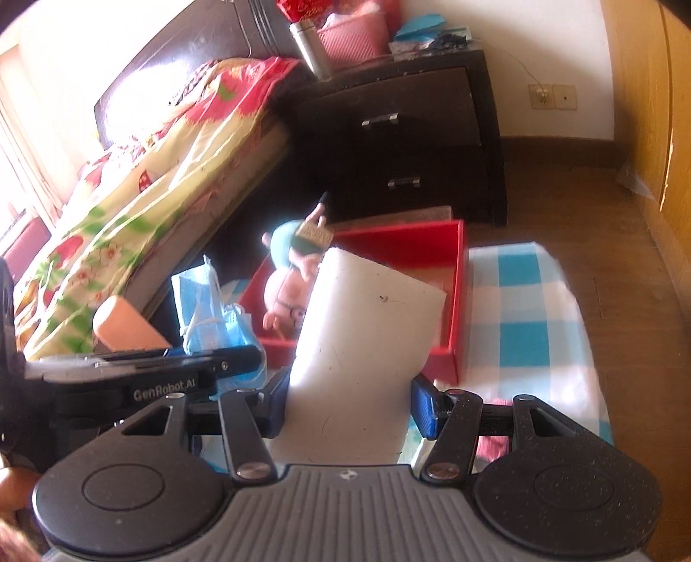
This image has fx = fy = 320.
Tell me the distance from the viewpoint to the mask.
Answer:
About 20.3 centimeters.
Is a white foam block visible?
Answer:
Yes.
